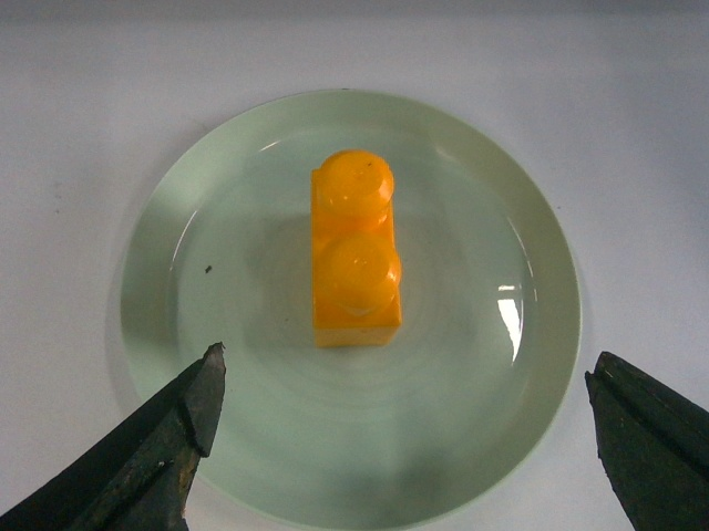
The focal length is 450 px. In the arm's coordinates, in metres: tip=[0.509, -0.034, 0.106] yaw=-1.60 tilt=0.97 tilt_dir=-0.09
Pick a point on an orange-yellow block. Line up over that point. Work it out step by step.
Orange-yellow block: pixel (355, 249)
Going straight down, the gripper lands at: (373, 423)
Offset right in the image ≈ -0.008 m
Offset up in the image ≈ 0.048 m
Image right, in the arm's axes = (cos(yaw), sin(yaw)) = (cos(-1.60), sin(-1.60)) = (-0.029, -1.000)
Image up, in the arm's axes = (-sin(yaw), cos(yaw)) = (1.000, -0.029)
Move = offset right · image right + offset up · image up = -0.008 · (-0.029, -1.000) + 0.048 · (1.000, -0.029) = (0.048, 0.007) m
New position = tip + move = (0.509, -0.034) + (0.048, 0.007) = (0.557, -0.027) m
Distance to move = √(0.048² + 0.007²) = 0.049 m
Lined up to begin with (within 0.02 m)? 0.049 ≥ 0.02, so no
